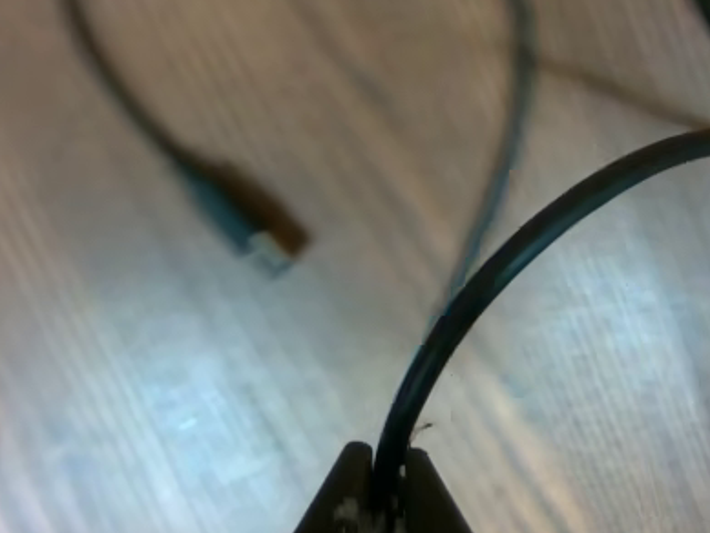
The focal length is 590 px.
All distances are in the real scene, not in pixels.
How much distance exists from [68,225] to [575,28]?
17.5 cm

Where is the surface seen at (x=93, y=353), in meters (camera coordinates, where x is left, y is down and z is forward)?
(0.091, 0.030, 0.212)

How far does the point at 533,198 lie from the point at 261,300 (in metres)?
0.094

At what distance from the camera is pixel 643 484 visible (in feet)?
0.624

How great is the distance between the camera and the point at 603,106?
0.568 feet

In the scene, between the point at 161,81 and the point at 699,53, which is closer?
the point at 699,53

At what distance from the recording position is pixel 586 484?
193 mm

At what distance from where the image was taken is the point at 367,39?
0.181 metres

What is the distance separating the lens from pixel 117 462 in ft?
0.716

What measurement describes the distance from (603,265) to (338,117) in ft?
0.311

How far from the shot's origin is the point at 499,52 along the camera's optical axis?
175mm

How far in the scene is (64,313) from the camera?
8.33 inches

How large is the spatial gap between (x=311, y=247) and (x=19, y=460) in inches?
5.39

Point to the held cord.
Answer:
[630, 170]

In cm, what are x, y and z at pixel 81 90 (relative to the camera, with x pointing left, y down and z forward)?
(8.9, -5.7, 19.8)

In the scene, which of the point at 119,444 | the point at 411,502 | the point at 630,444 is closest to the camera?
the point at 411,502

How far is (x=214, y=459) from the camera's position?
0.696ft
